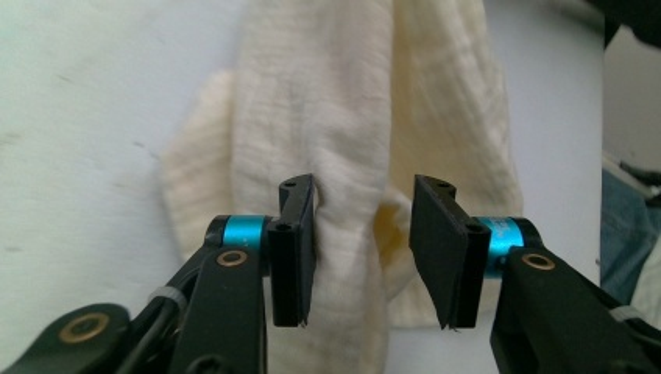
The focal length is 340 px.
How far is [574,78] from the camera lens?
23.9cm

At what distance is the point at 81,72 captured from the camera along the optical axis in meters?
0.151

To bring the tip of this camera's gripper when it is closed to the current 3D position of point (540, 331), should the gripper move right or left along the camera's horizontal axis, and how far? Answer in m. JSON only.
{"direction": "right", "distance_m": 0.024}

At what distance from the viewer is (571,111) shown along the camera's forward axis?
0.221 meters

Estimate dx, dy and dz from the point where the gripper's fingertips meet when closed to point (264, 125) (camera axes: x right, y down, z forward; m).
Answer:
(-0.039, -0.034, 0.034)

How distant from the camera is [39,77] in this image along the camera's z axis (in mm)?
145

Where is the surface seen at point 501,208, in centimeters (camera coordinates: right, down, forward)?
(8.6, 1.0, 17.0)

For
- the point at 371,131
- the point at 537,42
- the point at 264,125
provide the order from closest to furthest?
the point at 371,131 → the point at 264,125 → the point at 537,42

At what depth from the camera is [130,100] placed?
0.150 meters

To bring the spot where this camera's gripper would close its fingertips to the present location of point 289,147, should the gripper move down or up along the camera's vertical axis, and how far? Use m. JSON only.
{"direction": "up", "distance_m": 0.024}

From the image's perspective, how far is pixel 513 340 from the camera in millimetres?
67

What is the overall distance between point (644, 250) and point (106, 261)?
377mm

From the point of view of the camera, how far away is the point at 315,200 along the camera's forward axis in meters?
0.109

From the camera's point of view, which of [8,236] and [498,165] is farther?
[498,165]

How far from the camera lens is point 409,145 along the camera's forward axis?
0.174 meters

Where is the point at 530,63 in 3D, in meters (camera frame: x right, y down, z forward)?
(0.140, -0.087, 0.235)

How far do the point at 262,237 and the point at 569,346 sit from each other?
59 millimetres

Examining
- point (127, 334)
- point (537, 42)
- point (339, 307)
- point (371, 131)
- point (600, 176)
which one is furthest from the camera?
point (537, 42)

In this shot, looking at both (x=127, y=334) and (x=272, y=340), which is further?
(x=272, y=340)

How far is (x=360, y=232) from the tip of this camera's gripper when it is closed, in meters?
0.013

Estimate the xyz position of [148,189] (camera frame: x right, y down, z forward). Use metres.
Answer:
(-0.072, 0.001, 0.134)

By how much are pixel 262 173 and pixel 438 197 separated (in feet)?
0.229

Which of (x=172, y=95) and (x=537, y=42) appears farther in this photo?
(x=537, y=42)

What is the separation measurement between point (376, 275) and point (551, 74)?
0.216 metres

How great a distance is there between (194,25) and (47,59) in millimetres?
67

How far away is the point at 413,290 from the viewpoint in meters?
0.125
